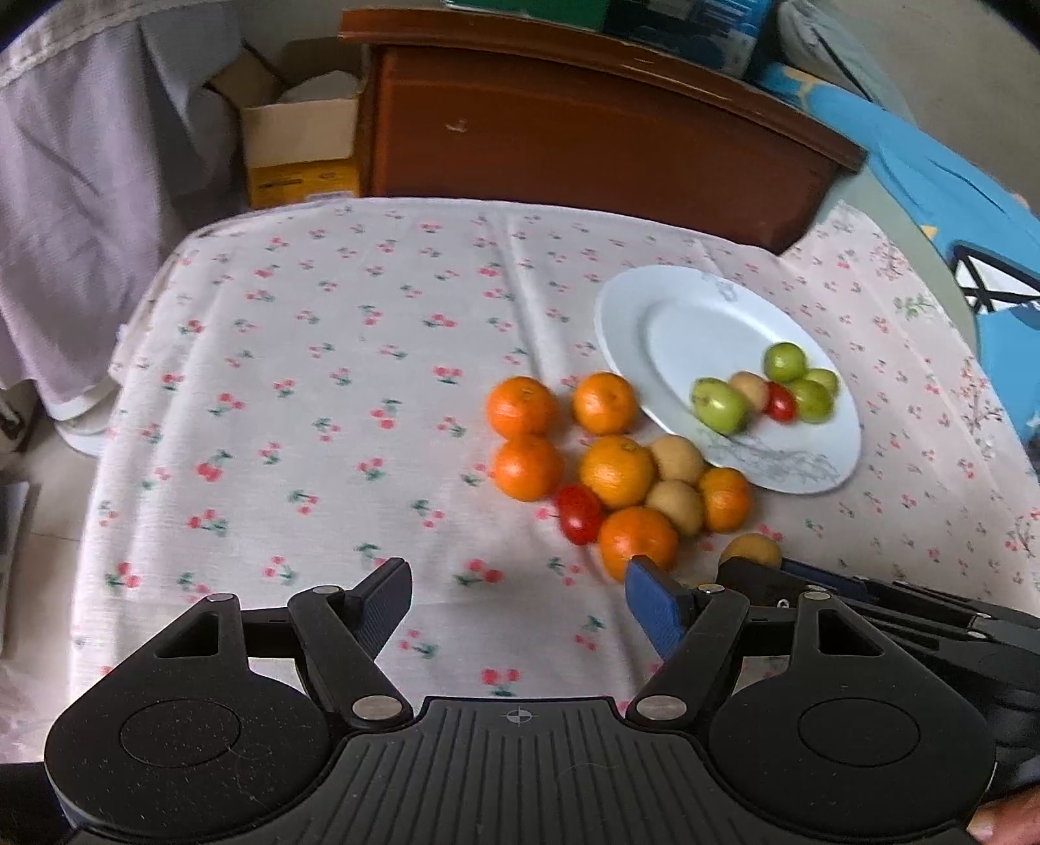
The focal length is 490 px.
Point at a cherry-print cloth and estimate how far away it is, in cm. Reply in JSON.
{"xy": [325, 390], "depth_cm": 22.7}
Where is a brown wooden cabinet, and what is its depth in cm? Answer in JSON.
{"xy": [585, 130], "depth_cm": 32.8}
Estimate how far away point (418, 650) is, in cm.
16.3
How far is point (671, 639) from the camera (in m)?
0.101
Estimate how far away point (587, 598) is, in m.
0.189
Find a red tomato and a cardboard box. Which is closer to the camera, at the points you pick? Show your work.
Red tomato: at (579, 514), depth ≈ 19.8 cm
Cardboard box: at (299, 143), depth ≈ 38.6 cm
Comparison: 19.8 < 38.6
Closer to the camera: red tomato
